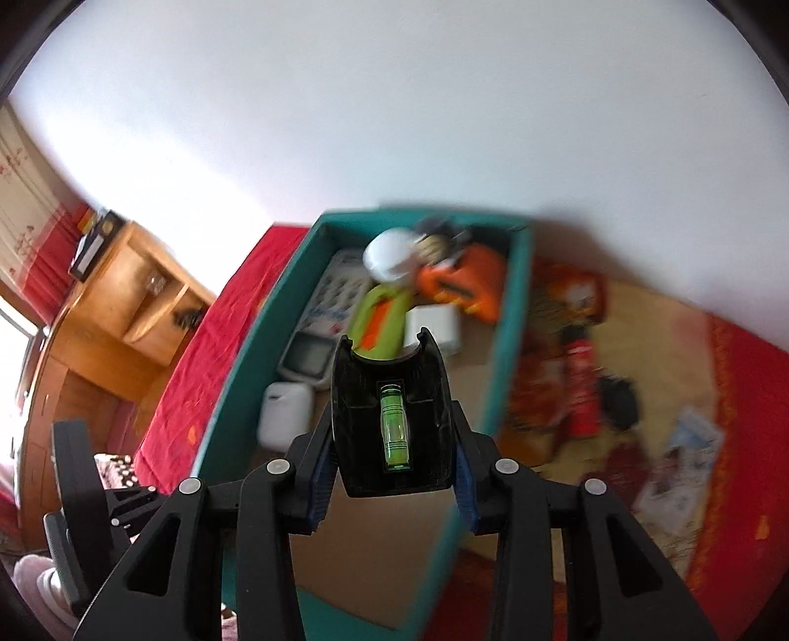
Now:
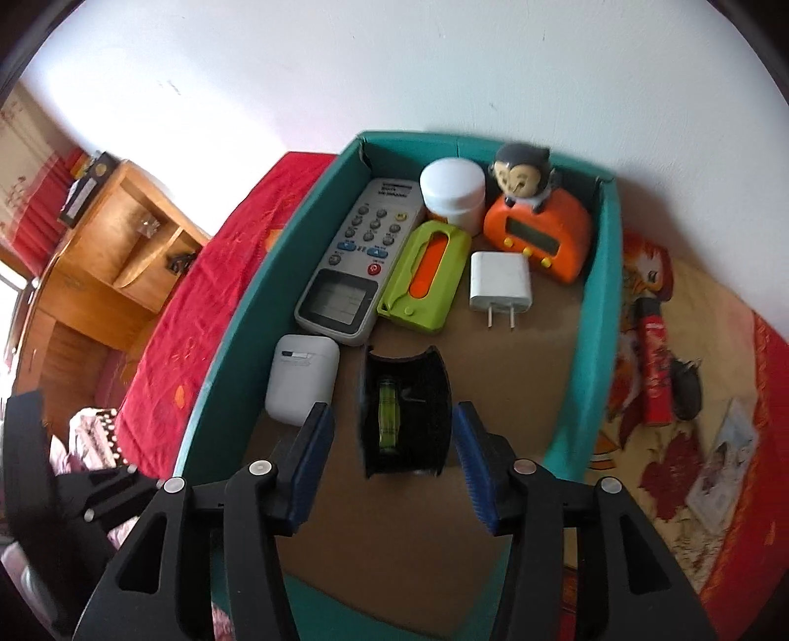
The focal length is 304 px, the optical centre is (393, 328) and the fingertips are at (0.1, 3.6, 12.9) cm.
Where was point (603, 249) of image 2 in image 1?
[510, 293]
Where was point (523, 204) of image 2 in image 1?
[443, 265]
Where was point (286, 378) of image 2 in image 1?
[273, 417]
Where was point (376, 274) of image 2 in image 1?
[338, 332]
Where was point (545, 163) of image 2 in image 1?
[449, 231]
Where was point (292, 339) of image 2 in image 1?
[277, 386]
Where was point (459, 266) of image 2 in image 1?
[401, 320]
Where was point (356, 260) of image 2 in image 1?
[323, 321]
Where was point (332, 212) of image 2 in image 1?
[304, 283]
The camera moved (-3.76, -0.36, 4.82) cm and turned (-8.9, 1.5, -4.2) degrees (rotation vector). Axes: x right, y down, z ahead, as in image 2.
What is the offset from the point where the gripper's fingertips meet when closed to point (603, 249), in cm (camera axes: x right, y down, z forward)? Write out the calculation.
In image 1: (510, 293)
Lens distortion: too large to triangulate
Estimated depth ≈ 12.5 cm
Right of the camera ≈ 10.8 cm
Down from the camera ≈ -4.1 cm
Offset = (right, down, depth) − fingertips = (10.8, -4.1, 12.5) − (0.1, 3.6, 12.9) = (10.7, -7.7, -0.4) cm
Between the fingers? no
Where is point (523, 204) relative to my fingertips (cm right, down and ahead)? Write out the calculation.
In image 1: (443, 265)
Lens distortion: too large to triangulate
Estimated depth ≈ 14.3 cm
Right of the camera ≈ 7.0 cm
Down from the camera ≈ -6.7 cm
Offset = (right, down, depth) − fingertips = (7.0, -6.7, 14.3) − (0.1, 3.6, 12.9) = (6.9, -10.3, 1.4) cm
Between the fingers? no
